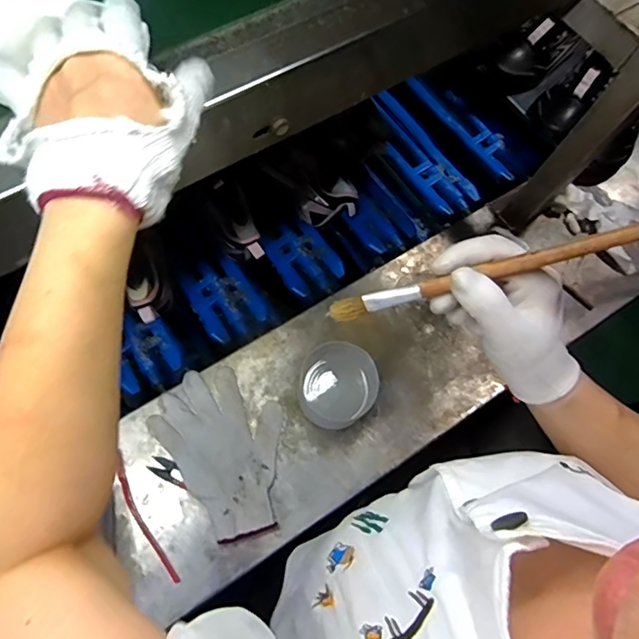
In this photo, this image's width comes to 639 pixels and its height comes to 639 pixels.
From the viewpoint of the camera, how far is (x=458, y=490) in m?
0.335

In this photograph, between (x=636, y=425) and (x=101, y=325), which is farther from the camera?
(x=636, y=425)

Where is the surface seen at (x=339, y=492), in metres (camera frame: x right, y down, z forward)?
(0.023, 0.213, 0.618)

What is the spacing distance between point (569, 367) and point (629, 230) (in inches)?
4.06

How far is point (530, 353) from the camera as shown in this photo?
1.058 ft

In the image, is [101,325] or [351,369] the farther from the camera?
[351,369]

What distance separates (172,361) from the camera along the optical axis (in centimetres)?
69.6

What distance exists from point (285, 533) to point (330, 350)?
227mm

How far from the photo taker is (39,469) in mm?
231

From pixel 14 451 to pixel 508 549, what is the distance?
23.3 cm

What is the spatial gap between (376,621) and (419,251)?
0.573 m

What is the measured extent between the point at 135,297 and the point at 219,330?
0.136m

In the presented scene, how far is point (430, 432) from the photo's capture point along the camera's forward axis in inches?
25.67

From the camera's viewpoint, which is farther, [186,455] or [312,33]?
[186,455]

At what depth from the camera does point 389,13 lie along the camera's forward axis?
1.234ft

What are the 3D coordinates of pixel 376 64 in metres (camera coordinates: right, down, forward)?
(0.048, -0.219, 0.408)

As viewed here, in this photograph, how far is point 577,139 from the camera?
0.645 meters

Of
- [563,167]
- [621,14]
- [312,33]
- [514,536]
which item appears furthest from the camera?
[563,167]

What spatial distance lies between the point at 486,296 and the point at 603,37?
43.2cm

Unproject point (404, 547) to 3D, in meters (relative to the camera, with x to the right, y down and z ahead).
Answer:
(0.047, 0.129, 0.289)

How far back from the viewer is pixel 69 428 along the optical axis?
0.797 ft

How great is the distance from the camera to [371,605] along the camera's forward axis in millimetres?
261

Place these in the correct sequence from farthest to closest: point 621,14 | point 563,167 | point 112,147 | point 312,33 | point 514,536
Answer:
point 563,167
point 621,14
point 312,33
point 112,147
point 514,536
